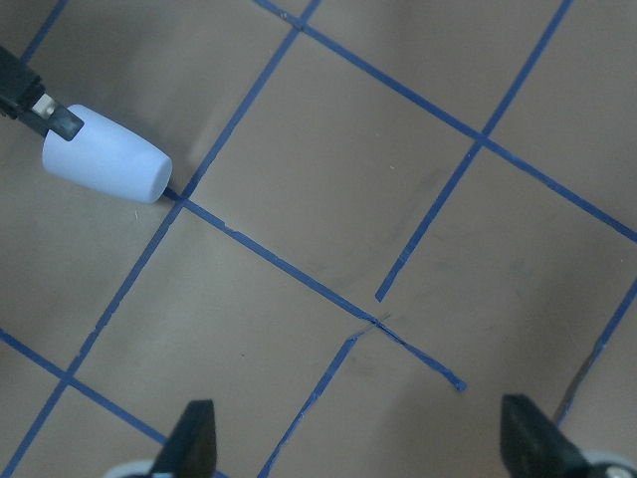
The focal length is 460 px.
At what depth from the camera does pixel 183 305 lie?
51.3cm

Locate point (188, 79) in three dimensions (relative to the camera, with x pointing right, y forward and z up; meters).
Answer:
(-0.148, 0.520, 0.182)

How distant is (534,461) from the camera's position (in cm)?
12.2

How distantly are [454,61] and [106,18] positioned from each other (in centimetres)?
39.6

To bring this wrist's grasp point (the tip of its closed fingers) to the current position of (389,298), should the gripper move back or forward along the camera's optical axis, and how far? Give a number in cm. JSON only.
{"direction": "forward", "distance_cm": 35.4}

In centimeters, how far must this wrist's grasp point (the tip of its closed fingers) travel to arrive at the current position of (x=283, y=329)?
35.9

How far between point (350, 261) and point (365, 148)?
0.13 meters

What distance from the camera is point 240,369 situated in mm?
512

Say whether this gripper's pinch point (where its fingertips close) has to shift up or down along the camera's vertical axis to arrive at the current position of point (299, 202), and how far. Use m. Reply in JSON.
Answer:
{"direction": "up", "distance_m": 0.100}

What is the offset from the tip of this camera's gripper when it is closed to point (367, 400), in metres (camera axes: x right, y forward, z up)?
(0.041, 0.351, -0.119)

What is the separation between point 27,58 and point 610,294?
2.324 feet

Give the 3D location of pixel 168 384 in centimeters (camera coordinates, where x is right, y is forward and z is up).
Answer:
(-16.7, 51.1, -15.9)

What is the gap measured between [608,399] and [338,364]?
304 mm

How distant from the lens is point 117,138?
1.513 feet

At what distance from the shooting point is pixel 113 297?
0.51 meters

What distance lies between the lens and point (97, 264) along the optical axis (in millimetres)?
514

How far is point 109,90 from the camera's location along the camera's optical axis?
0.52 meters

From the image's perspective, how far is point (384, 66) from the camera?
521mm

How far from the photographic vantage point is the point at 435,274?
0.52 meters

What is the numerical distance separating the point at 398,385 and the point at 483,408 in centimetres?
9.7

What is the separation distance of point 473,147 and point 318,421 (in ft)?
1.15

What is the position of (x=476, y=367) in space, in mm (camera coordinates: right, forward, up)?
(174, 513, -141)
